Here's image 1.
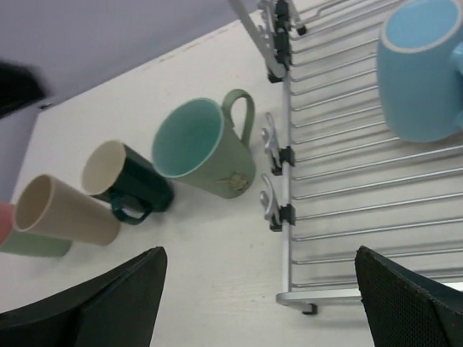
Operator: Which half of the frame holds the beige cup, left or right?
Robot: Left.
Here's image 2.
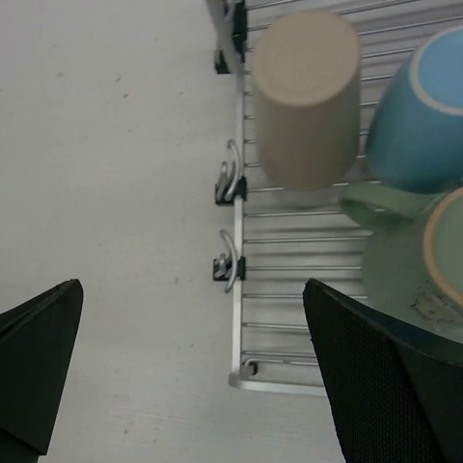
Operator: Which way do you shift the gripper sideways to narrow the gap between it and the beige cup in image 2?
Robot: Right.
